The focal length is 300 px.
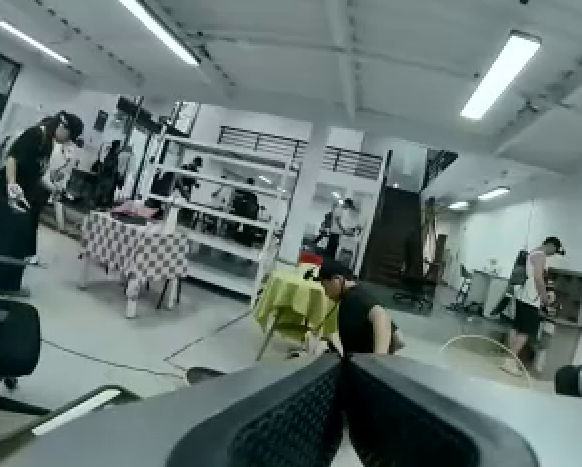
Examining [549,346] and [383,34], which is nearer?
[383,34]

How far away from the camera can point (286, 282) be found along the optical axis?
219.9cm

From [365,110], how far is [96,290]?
3.923m

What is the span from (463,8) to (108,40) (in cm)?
439.0

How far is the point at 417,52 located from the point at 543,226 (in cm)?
342.5

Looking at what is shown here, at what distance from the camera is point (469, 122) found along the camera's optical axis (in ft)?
10.669

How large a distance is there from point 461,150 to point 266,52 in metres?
2.847

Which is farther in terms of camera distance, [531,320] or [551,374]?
[531,320]

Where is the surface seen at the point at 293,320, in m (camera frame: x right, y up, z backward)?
(0.014, -0.690, -2.381)

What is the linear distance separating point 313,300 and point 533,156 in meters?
3.751

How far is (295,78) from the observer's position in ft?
11.889

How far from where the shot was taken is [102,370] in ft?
5.596

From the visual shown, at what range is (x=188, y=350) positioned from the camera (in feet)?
7.473

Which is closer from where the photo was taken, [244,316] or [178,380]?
[178,380]

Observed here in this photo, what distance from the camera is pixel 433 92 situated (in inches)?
113.85

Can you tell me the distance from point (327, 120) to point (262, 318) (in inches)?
115.82

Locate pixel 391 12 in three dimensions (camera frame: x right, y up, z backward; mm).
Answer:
(734, 1735, -1903)

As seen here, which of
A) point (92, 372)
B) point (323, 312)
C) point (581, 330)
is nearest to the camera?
point (92, 372)

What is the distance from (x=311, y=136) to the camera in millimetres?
4111

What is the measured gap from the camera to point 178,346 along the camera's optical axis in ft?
7.566

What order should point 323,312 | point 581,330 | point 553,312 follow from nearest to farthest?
point 323,312 → point 581,330 → point 553,312

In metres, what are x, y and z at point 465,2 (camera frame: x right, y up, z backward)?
(1.164, 1.618, -1.513)

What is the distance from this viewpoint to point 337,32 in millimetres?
2131
